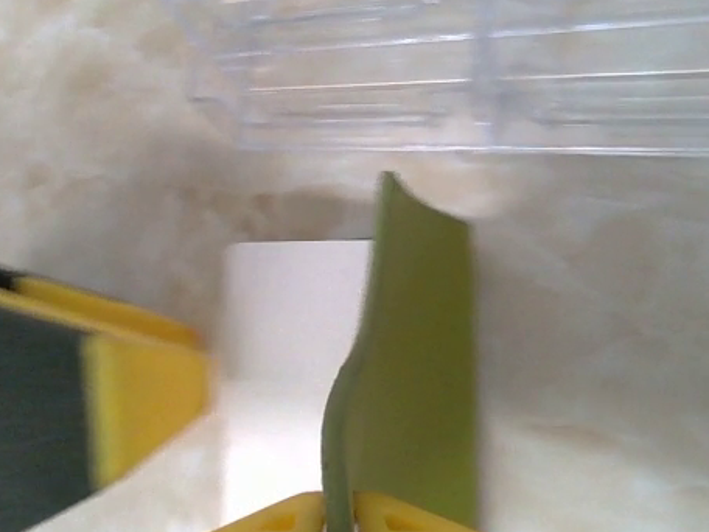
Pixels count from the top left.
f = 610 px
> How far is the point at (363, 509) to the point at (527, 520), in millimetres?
Estimated: 104 mm.
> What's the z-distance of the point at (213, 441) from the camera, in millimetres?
Estimated at 216 mm.
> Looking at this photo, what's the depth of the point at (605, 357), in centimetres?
It's about 17.0 cm away.
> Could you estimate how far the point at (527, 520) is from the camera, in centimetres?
It's roughly 16.9 cm from the lens.
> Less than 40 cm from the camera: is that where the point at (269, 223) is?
yep
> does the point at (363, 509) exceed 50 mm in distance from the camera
yep
